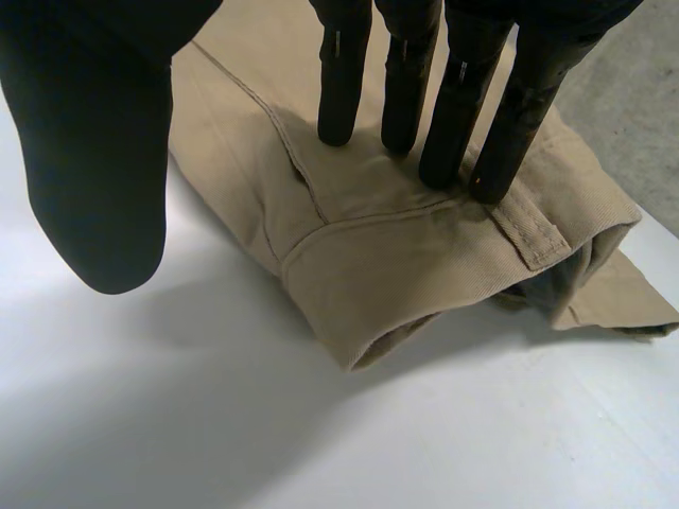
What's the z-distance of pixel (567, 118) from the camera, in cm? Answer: 68.4 centimeters.
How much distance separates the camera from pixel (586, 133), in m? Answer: 0.669 meters.
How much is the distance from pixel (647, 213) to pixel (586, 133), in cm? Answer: 15.6 centimeters.
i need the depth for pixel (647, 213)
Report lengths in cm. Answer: 62.4 centimeters.
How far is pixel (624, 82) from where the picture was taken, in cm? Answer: 62.4 centimeters.
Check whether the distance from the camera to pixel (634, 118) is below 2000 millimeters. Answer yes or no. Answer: Yes.
